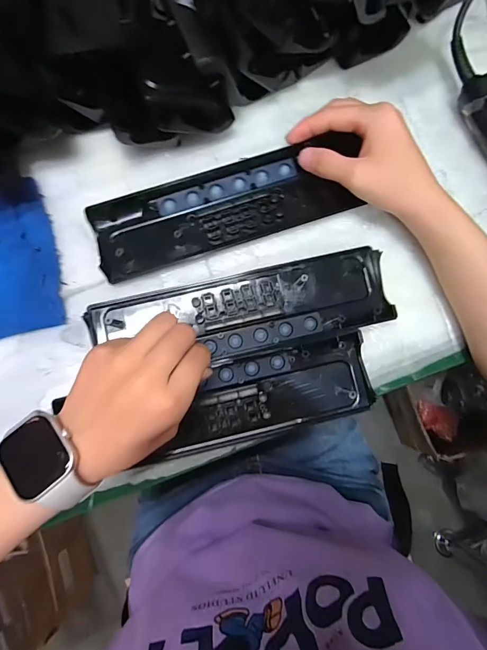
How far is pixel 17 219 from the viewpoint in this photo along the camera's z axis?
1.064 ft

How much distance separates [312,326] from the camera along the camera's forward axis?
0.32 metres

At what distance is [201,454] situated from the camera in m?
0.31

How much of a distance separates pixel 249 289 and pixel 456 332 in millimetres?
185

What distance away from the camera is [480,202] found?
341 mm

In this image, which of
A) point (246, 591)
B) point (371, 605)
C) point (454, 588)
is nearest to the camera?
point (371, 605)

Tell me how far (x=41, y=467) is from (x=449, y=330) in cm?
33.1

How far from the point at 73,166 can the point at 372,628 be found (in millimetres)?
411

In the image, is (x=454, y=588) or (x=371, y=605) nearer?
(x=371, y=605)

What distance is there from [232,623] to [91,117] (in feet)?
1.34

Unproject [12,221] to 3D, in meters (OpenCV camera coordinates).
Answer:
(-0.201, -0.089, 0.324)

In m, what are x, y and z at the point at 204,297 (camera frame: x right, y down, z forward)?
(-0.033, -0.023, 0.312)

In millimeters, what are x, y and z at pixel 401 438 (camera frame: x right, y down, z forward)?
(451, 324, 1064)

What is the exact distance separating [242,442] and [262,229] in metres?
0.18

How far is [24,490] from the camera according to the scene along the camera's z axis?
0.22m

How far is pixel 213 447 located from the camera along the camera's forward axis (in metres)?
0.31

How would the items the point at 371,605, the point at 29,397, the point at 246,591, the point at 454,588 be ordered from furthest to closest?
the point at 454,588 > the point at 29,397 > the point at 246,591 > the point at 371,605

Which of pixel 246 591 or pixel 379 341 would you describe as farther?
pixel 379 341

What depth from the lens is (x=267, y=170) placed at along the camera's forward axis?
33.7 centimetres

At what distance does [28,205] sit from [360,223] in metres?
0.29

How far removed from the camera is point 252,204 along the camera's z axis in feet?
1.09

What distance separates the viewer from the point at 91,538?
1.03 meters
